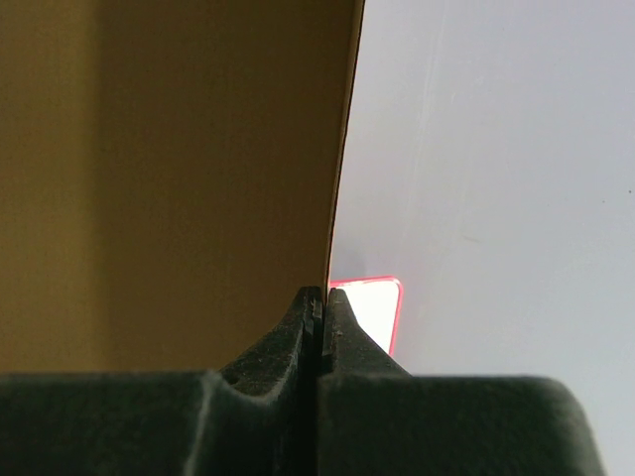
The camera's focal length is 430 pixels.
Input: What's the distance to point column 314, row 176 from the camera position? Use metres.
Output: The depth is 0.166 m.
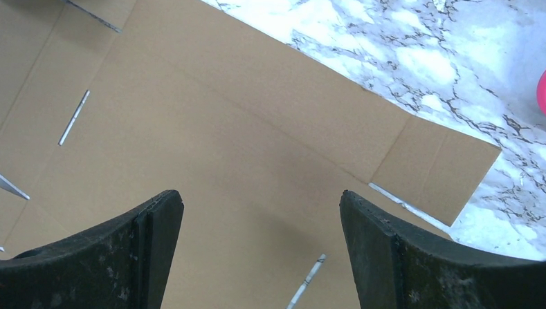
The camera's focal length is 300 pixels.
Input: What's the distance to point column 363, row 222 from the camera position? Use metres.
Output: The depth is 0.111 m.
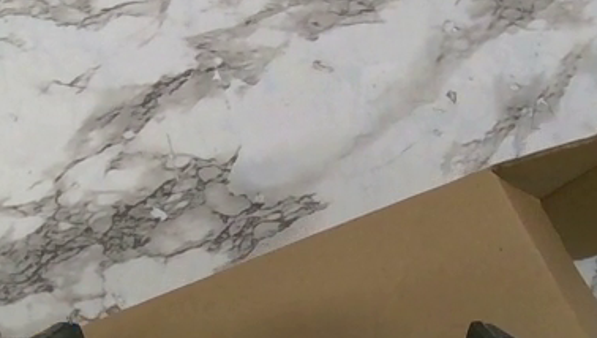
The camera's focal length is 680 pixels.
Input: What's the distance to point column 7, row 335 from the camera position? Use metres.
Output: The depth is 0.340 m.
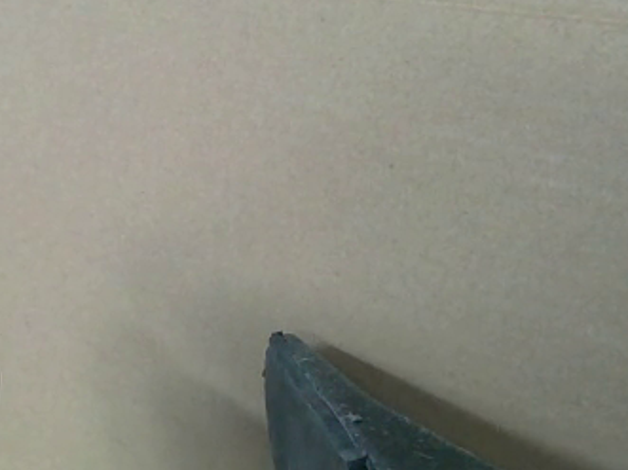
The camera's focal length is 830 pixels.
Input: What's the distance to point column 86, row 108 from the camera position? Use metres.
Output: The depth is 0.200 m.
